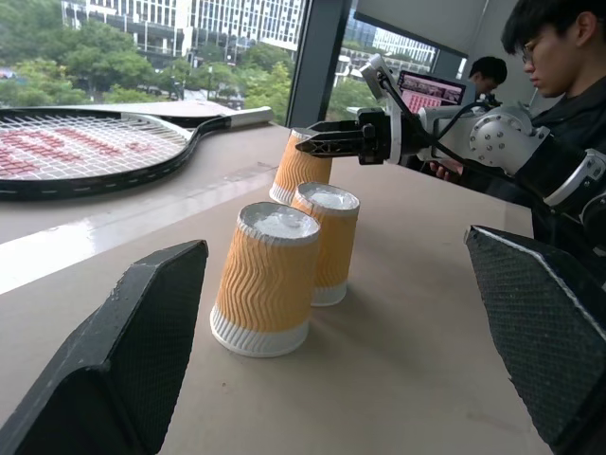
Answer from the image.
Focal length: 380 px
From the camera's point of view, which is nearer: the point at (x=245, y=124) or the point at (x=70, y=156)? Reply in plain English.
That would be the point at (x=70, y=156).
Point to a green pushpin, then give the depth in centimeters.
I don't see any green pushpin in this image.
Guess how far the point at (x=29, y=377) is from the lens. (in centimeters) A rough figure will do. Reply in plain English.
About 20 cm from the camera.
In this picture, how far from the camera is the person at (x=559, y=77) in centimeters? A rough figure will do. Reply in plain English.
86 cm or so.
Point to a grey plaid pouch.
I don't see a grey plaid pouch.
